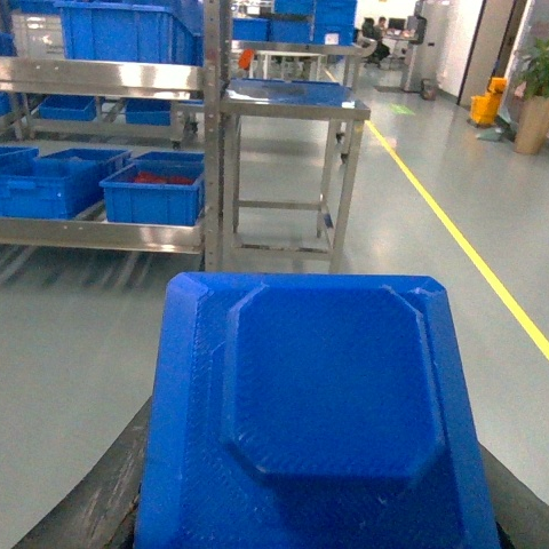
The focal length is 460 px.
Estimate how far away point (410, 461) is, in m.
0.061
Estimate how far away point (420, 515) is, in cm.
6.1
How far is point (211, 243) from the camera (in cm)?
188.1
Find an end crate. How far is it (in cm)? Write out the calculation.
Location: (153, 192)
Opposite edges: (104, 191), (202, 195)
Span in pixels = √((202 - 104)² + (195 - 191)²) = 98 px
Real span ≈ 35.7 cm
Distance = focal length × real span / span in pixels = 460 × 35.7 / 98 = 167.6 cm
